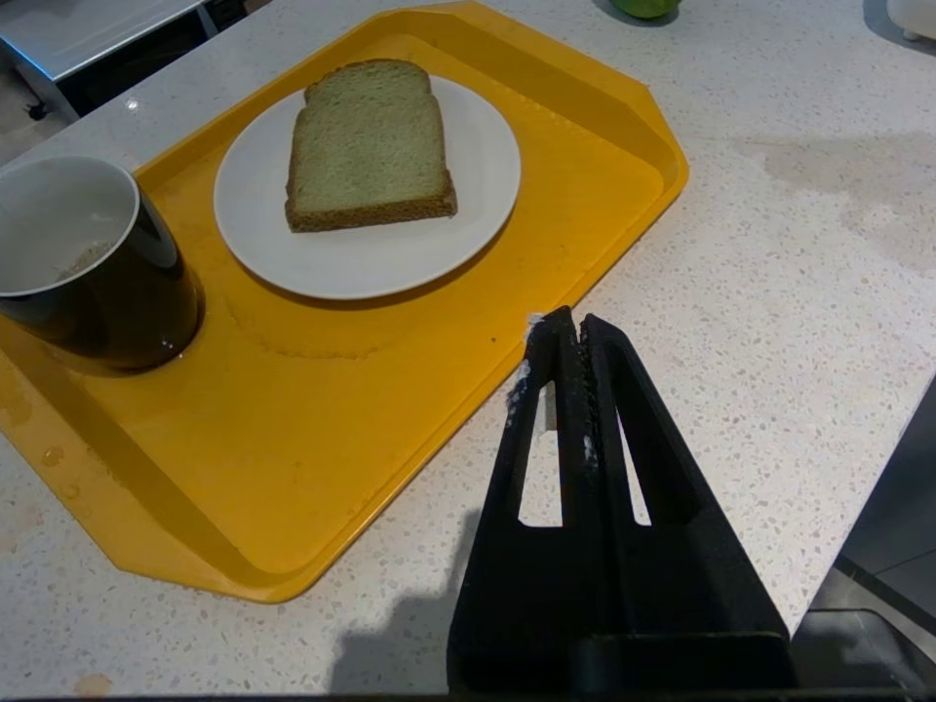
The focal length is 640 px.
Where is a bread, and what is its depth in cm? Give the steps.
Location: (368, 169)
Endpoints: (292, 152), (443, 134)
Size in pixels = sqrt((443 - 292)^2 + (152 - 134)^2) = 152 px
True size: about 10.0 cm
Depth = focal length * true size / size in pixels = 640 * 10.0 / 152 = 42.1 cm
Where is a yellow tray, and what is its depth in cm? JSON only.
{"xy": [225, 461], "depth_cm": 34.5}
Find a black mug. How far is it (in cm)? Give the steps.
Location: (60, 250)
Endpoints: (36, 335), (132, 178)
Size in pixels = sqrt((132 - 36)^2 + (335 - 178)^2) = 184 px
True size: about 9.1 cm
Depth = focal length * true size / size in pixels = 640 * 9.1 / 184 = 31.7 cm
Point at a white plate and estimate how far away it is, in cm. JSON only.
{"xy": [368, 261], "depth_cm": 39.9}
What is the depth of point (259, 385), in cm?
36.8
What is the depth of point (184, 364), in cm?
37.5
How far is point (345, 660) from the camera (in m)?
0.297
